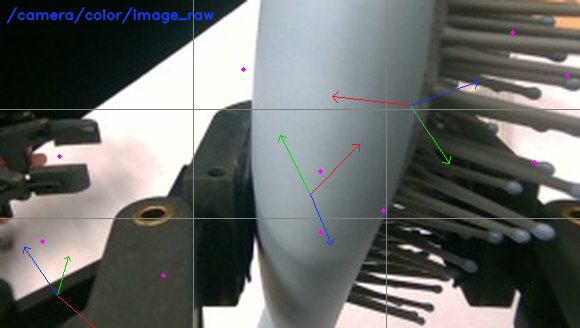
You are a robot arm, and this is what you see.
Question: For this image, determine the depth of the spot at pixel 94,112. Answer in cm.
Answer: roughly 56.9 centimeters

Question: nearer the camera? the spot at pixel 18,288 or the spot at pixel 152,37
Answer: the spot at pixel 18,288

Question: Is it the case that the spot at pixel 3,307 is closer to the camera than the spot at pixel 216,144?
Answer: yep

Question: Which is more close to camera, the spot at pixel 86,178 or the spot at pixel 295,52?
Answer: the spot at pixel 295,52

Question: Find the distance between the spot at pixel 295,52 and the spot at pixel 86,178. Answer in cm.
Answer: roughly 35.7 centimeters

